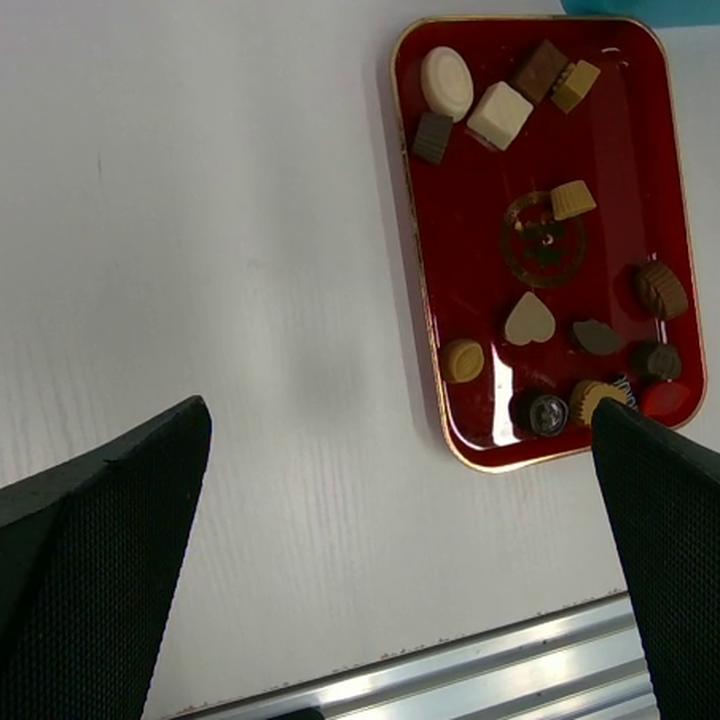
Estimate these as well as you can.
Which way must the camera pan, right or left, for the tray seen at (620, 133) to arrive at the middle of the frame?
Right.
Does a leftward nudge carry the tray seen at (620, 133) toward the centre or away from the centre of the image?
Toward the centre.
